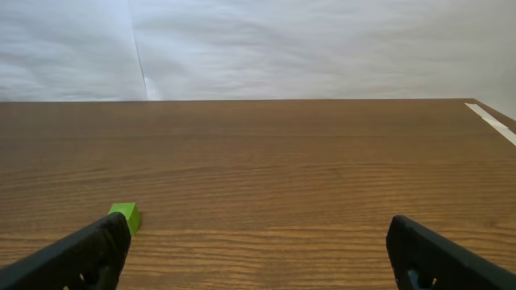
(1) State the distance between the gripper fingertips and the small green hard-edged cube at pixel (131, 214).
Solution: 25.0 cm
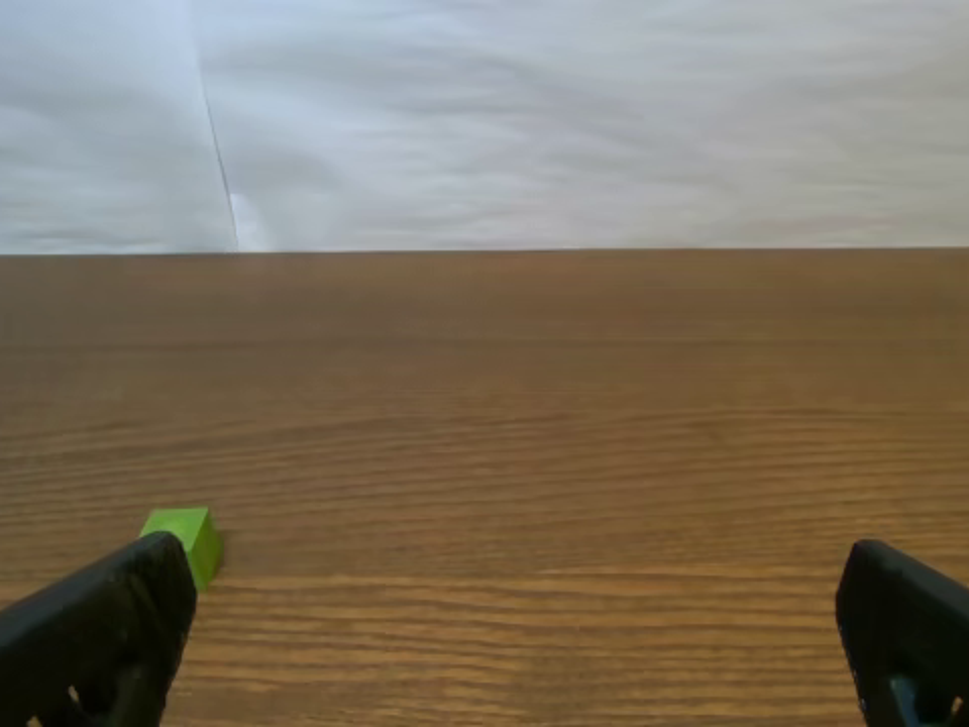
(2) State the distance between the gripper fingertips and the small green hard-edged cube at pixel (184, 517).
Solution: 26.0 cm
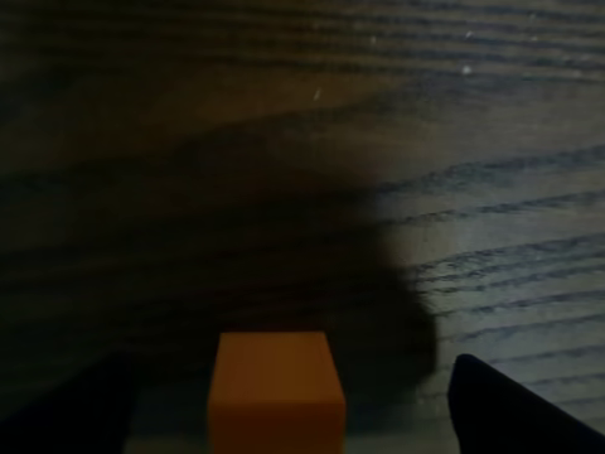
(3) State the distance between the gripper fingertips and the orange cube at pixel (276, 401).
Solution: 2.3 cm
